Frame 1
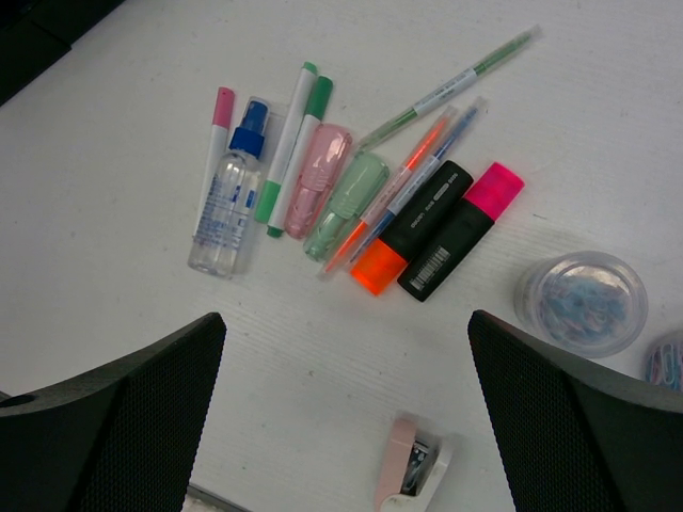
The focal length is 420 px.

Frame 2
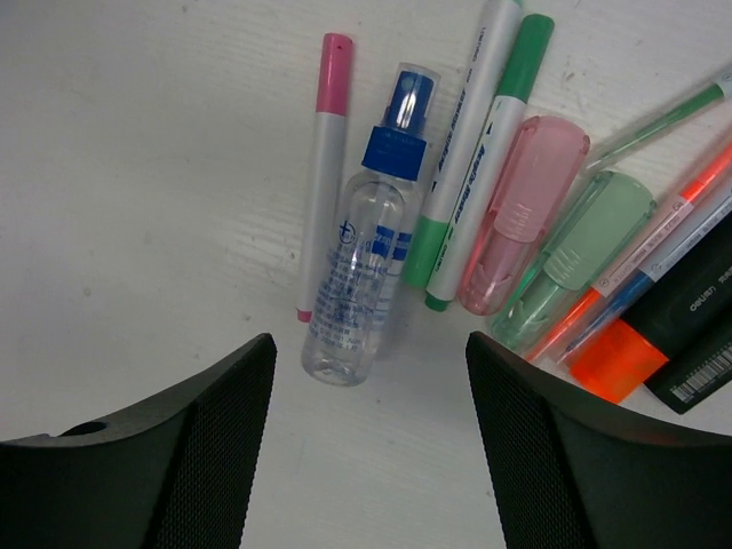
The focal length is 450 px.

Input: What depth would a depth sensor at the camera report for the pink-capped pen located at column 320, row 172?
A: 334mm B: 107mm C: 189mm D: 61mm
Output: C
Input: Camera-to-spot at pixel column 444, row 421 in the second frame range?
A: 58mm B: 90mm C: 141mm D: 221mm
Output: D
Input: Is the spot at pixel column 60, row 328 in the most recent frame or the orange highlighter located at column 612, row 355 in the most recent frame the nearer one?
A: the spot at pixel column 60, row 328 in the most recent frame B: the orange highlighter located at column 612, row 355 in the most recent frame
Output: B
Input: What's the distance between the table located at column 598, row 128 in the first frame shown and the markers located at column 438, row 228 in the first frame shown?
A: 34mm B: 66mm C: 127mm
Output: C
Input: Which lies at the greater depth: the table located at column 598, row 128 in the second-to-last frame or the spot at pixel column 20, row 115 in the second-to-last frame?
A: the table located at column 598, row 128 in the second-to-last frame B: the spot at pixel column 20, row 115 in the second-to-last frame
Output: B
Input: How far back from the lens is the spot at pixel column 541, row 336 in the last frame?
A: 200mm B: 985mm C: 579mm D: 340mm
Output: A
